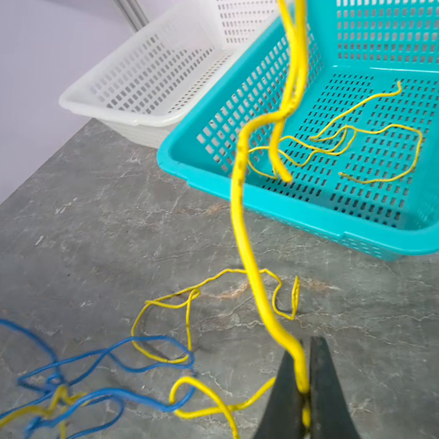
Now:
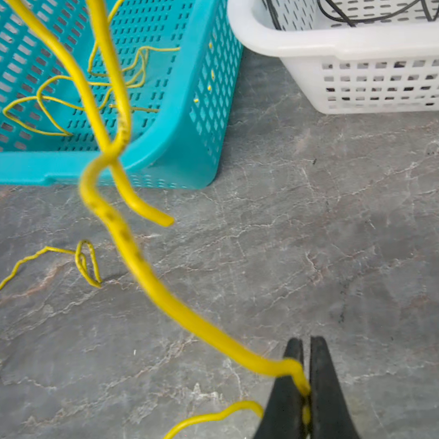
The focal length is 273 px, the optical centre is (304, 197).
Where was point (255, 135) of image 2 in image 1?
out of view
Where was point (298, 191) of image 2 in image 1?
out of view
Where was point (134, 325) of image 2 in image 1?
hidden
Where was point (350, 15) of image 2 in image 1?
out of view
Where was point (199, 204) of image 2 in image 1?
[381, 274]
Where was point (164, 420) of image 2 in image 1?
out of view
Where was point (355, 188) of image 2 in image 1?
out of view
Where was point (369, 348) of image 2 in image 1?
out of view
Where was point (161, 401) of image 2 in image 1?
out of view
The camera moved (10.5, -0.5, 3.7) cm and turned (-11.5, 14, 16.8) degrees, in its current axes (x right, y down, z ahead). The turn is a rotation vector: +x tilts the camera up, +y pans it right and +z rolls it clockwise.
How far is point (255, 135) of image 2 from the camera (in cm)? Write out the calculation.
Same point in image 1: out of view, so can't triangulate
Estimated depth ≈ 24.5 cm
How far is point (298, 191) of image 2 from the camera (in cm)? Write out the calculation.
Same point in image 1: out of view, so can't triangulate
Estimated depth ≈ 22.0 cm
